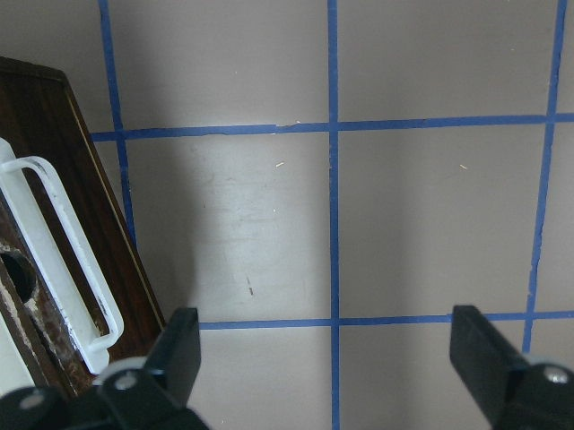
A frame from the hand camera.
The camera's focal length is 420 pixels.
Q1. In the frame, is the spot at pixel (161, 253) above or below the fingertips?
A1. above

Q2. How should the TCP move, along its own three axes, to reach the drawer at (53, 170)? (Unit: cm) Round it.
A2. 20 to the left, then 4 up, then 16 forward

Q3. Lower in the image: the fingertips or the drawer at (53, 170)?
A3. the fingertips

